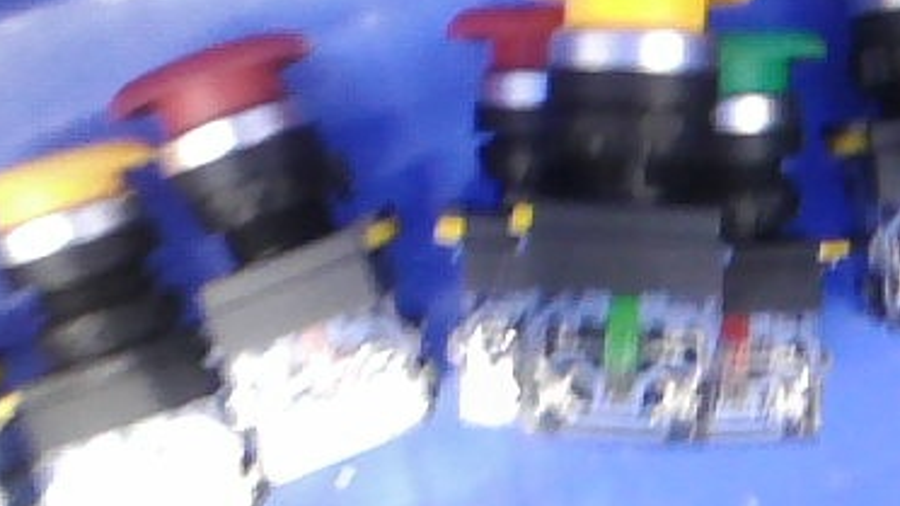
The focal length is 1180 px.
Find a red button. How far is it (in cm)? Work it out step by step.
Location: (228, 78)
Opposite edges: (120, 117), (307, 52)
Size in pixels = sqrt((307 - 120)**2 + (117 - 52)**2) = 198 px
True size ~ 3.6 cm
Depth = focal length * true size / size in pixels = 1180 * 3.6 / 198 = 21.5 cm
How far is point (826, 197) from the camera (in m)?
0.254
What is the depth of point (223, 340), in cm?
22.2
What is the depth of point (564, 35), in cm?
19.9
